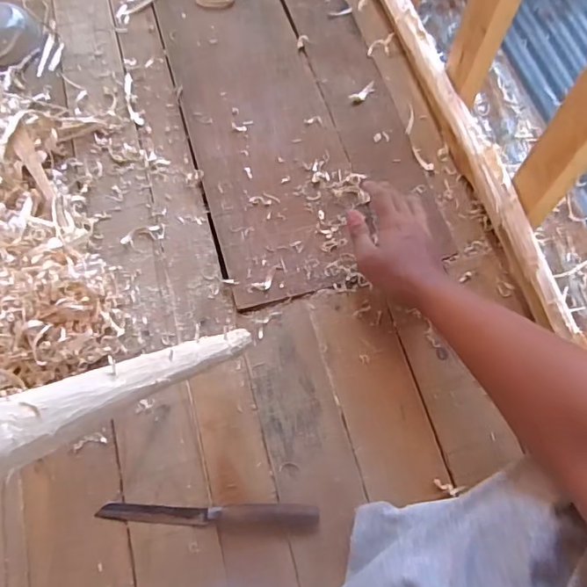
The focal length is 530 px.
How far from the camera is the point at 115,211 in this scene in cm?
65.7

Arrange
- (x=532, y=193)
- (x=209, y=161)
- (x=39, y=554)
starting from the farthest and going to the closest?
(x=209, y=161), (x=532, y=193), (x=39, y=554)

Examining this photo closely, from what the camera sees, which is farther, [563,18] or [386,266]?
[563,18]

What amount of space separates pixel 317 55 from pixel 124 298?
1.465 feet

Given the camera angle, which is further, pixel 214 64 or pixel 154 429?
pixel 214 64

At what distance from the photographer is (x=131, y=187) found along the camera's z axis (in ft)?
2.211

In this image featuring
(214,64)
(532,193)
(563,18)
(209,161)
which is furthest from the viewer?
(563,18)

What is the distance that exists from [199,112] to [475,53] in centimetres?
36.2

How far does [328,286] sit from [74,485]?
340 millimetres

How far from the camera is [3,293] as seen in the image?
0.553 meters

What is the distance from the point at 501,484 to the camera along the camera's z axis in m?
0.426

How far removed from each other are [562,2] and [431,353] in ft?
4.357

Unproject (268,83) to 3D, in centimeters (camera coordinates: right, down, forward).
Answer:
(-3.5, -29.5, 74.7)

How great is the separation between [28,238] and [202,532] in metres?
0.373

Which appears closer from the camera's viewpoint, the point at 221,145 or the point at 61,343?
the point at 61,343

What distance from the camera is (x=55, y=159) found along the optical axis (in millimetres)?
688

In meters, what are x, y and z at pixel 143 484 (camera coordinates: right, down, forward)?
(-0.151, 0.193, 0.535)

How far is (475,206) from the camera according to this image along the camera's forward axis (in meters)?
0.671

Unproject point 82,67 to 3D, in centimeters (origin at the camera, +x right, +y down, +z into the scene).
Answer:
(-30.0, -32.1, 75.4)

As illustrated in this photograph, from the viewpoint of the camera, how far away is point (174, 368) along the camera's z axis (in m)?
0.368

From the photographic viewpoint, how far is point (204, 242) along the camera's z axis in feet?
2.125

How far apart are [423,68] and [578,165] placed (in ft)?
0.917

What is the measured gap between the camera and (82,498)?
1.728 feet
